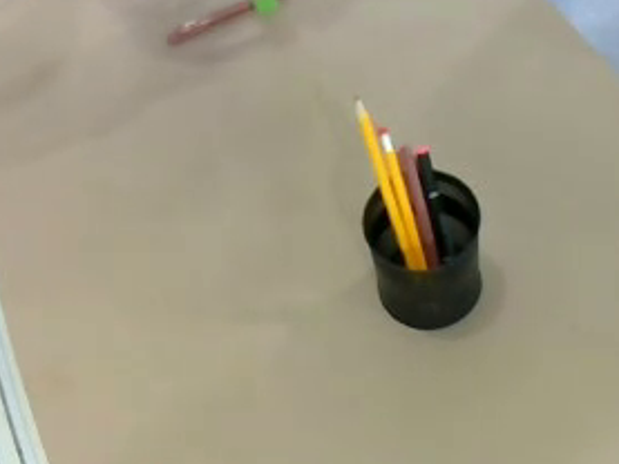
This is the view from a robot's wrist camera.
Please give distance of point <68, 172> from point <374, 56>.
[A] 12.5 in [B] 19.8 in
A
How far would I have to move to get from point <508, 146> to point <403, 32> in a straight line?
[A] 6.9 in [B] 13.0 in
A
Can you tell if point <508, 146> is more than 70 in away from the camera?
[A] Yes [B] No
B
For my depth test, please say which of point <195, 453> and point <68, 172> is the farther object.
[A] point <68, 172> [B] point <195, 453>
A
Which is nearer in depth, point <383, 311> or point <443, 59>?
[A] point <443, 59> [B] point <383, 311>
B
